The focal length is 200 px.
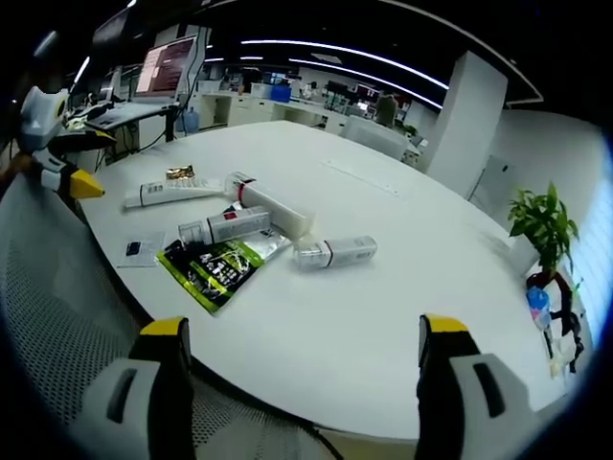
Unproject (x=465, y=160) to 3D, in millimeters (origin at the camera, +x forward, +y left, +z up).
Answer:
(1867, -2067, 884)

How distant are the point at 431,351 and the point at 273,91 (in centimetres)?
313.7

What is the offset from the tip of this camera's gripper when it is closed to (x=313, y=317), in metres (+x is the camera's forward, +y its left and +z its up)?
(0.072, 0.001, -0.038)

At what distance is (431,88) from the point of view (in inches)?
137.39

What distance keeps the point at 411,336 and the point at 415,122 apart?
594.5 centimetres

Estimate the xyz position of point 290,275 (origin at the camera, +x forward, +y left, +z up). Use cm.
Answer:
(23.8, 1.6, -5.6)

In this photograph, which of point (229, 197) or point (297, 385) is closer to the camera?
point (297, 385)

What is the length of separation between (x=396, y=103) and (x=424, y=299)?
4002mm

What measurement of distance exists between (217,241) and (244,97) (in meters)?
2.983

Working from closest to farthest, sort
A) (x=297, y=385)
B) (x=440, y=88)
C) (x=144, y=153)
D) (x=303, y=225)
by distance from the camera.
(x=297, y=385) → (x=303, y=225) → (x=144, y=153) → (x=440, y=88)

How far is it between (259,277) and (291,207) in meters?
0.111

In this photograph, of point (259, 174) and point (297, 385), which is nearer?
point (297, 385)

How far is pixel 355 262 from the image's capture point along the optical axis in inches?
10.84

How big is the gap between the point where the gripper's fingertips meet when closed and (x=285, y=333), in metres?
0.074

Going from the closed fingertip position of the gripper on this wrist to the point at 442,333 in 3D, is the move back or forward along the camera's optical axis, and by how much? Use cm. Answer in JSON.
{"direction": "back", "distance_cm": 5.8}

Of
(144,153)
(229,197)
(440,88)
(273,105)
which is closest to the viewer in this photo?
(229,197)

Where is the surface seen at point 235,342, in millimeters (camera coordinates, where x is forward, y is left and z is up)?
(157, 64, -105)

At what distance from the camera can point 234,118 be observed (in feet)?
8.588

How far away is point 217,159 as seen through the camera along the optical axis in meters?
0.451

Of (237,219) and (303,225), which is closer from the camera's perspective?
(237,219)

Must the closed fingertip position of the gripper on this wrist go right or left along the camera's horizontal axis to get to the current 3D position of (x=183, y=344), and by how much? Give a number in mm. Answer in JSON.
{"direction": "left", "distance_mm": 71}

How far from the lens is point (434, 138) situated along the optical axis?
2.110m

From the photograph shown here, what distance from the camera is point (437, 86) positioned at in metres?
3.261

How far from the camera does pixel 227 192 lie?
0.332 m

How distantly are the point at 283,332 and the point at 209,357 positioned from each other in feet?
0.252

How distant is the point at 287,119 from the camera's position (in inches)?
110.67

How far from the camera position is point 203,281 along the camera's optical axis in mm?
195
